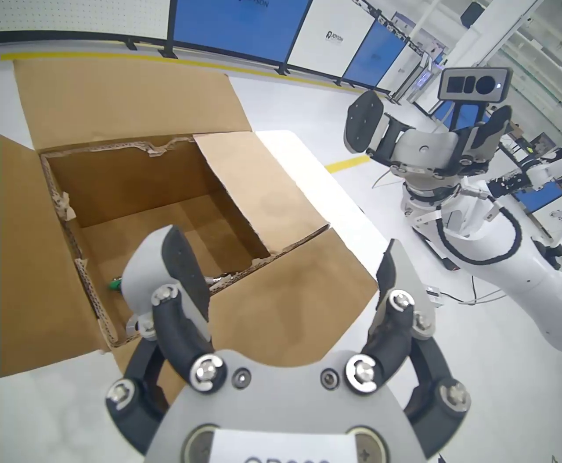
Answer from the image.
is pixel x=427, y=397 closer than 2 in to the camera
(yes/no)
no
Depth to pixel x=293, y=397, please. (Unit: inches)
2.2 in
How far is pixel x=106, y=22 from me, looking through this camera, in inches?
55.0 in
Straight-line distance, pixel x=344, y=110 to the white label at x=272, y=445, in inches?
140.7 in
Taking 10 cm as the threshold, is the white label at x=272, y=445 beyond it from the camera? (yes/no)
no
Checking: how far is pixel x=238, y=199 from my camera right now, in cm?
30.2 cm
